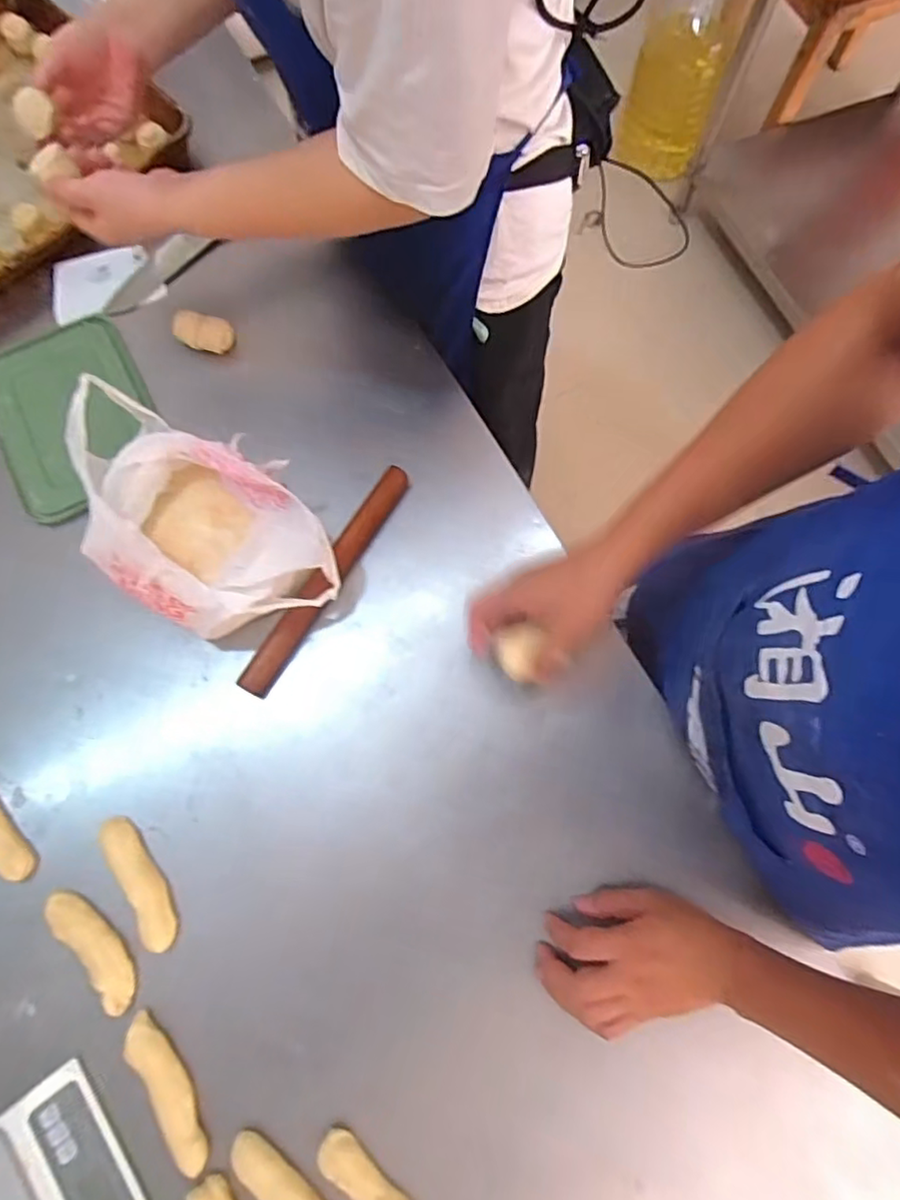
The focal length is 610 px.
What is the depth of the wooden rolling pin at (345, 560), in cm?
63.1
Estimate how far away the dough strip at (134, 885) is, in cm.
54.9
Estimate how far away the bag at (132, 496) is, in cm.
60.7
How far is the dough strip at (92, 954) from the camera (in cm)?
53.4
